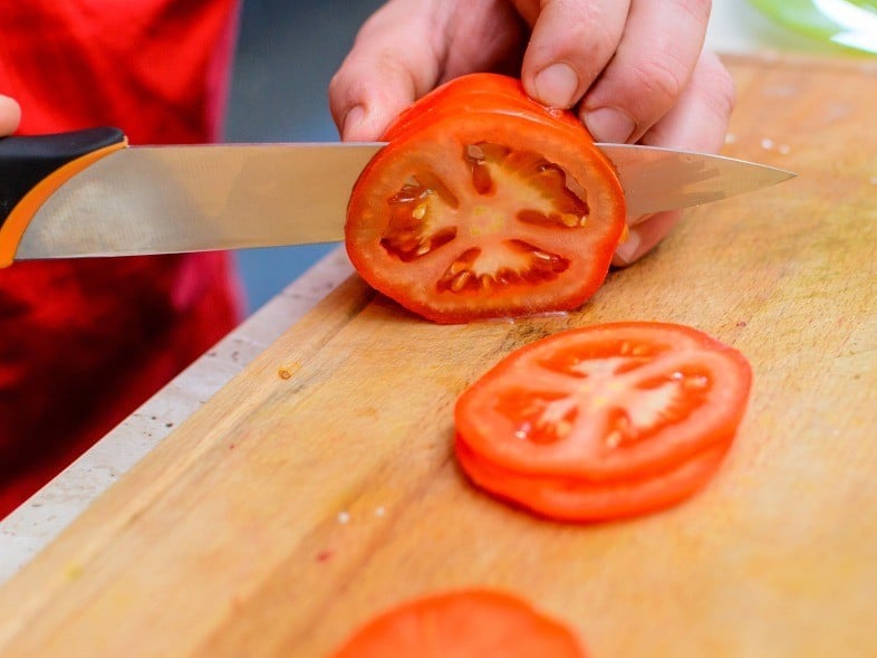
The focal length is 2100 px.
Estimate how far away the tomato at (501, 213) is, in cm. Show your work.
Endpoints: (347, 205), (626, 205)
True span ≈ 7.0 cm
Span in the image = 626 - 347 = 279 px
Distance from the camera = focal length × true span / span in the image = 2100 × 7.0 / 279 = 52.7 cm
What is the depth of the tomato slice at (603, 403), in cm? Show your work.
Endpoints: (457, 403), (746, 403)
True span ≈ 6.7 cm
Span in the image = 746 - 457 = 289 px
Distance from the camera = focal length × true span / span in the image = 2100 × 6.7 / 289 = 48.7 cm
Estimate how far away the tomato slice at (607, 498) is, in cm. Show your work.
Endpoints: (453, 451), (727, 455)
True span ≈ 6.1 cm
Span in the image = √((727 - 453)² + (455 - 451)²) = 274 px
Distance from the camera = focal length × true span / span in the image = 2100 × 6.1 / 274 = 46.8 cm
